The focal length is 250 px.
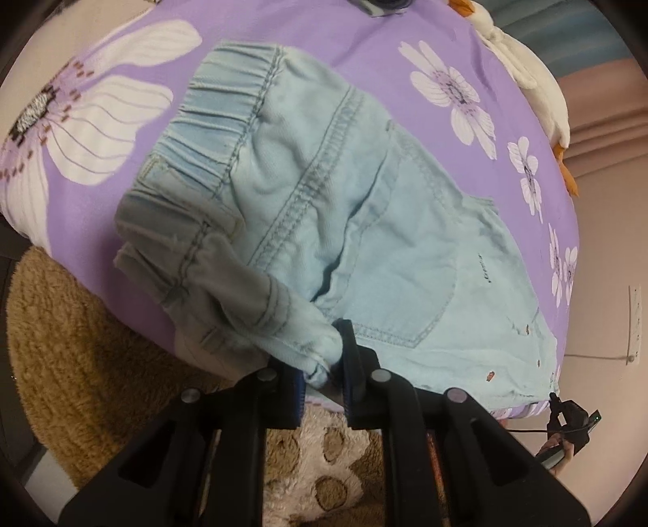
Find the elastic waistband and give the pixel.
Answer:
(210, 121)

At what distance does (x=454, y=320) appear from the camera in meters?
0.184

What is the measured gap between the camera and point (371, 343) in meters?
0.144

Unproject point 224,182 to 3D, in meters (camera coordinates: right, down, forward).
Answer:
(-0.045, -0.036, 0.100)

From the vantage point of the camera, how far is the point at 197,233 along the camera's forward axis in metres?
0.091

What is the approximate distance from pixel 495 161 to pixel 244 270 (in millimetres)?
411

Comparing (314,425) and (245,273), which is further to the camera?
(314,425)

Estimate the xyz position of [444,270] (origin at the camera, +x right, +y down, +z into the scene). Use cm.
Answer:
(9.3, 0.4, 17.8)

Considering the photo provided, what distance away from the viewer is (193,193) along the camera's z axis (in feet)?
0.299

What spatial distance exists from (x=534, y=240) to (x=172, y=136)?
1.872ft

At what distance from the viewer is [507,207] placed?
0.297 meters

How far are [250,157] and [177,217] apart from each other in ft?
0.139

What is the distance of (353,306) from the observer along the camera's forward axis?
5.46 inches

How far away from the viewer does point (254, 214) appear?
10.5cm

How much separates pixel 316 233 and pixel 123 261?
0.303 feet

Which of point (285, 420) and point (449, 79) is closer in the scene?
point (285, 420)

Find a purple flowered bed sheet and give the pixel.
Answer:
(364, 48)

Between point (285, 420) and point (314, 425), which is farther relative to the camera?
point (314, 425)

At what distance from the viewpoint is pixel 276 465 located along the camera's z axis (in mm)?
136

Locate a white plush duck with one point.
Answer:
[538, 89]
